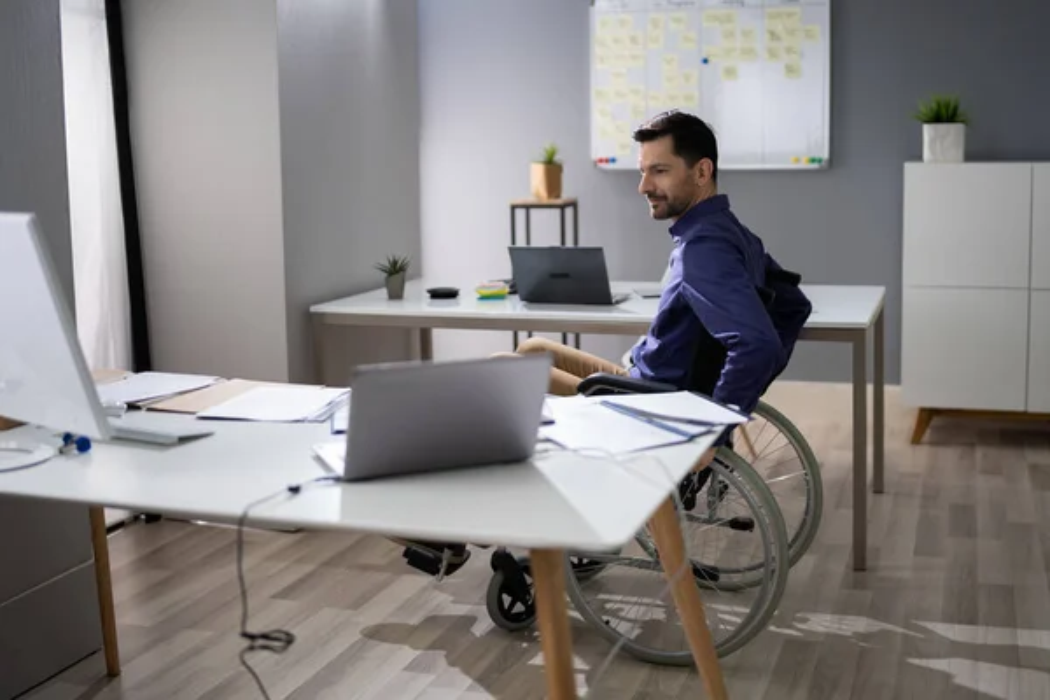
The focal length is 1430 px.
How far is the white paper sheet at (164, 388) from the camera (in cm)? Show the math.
Endpoints: (103, 402), (214, 376)
Physical span ≈ 25.4 cm
Span in pixels = √((214 - 103)² + (402 - 376)²) = 114 px
Depth = focal length · physical span / span in pixels = 1430 · 25.4 / 114 = 318.6 cm
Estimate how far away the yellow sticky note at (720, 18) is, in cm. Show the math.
Endpoints: (702, 16), (734, 18)
Physical span ≈ 14.5 cm
Span in pixels = √((734 - 702)² + (18 - 16)²) = 32 px
Depth = focal length · physical span / span in pixels = 1430 · 14.5 / 32 = 648.0 cm
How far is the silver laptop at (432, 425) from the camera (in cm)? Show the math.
Endpoints: (315, 450), (539, 426)
Physical span ≈ 36.7 cm
Span in pixels = √((539 - 315)² + (450 - 426)²) = 225 px
Depth = focal length · physical span / span in pixels = 1430 · 36.7 / 225 = 233.2 cm
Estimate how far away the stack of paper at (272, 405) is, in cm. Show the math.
Endpoints: (196, 413), (327, 417)
Physical span ≈ 27.4 cm
Span in pixels = √((327 - 196)² + (417 - 413)²) = 131 px
Depth = focal length · physical span / span in pixels = 1430 · 27.4 / 131 = 299.1 cm
